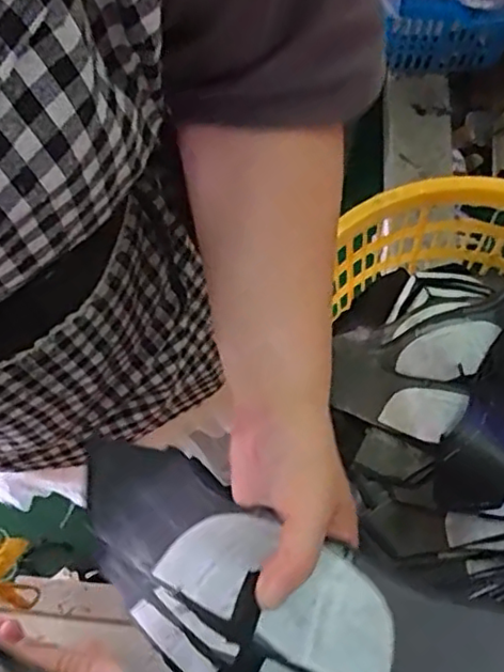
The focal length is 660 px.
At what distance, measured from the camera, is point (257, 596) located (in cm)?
34.0

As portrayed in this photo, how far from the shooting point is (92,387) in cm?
45.2

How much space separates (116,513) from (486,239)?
627 mm

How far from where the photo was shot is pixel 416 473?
763 millimetres

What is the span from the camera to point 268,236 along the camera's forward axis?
1.177 ft

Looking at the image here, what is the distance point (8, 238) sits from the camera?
0.24 meters

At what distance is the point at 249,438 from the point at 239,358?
0.05m

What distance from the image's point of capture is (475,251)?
2.827ft

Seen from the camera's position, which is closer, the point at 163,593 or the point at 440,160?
the point at 163,593

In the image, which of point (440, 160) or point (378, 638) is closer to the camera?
point (378, 638)

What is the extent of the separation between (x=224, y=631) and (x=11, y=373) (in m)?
0.19

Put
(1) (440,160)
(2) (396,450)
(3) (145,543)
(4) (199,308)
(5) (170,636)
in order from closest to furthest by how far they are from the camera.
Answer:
1. (5) (170,636)
2. (3) (145,543)
3. (4) (199,308)
4. (2) (396,450)
5. (1) (440,160)

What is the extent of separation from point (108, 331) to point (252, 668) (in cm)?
21.7

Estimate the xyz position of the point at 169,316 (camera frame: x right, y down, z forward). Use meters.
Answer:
(-0.062, -0.014, 0.505)

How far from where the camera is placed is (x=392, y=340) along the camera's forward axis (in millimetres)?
803

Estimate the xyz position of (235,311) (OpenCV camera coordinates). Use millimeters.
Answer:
(-9, -13, 378)

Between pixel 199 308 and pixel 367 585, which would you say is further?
pixel 199 308

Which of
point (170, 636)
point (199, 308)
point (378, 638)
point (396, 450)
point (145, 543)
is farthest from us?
point (396, 450)

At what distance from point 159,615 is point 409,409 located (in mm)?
453

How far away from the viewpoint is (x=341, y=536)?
36.8 centimetres

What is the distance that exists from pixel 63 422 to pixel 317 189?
247 mm

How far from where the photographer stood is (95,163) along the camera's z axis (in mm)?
251

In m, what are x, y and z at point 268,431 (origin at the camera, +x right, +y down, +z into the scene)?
(0.010, 0.054, 0.372)
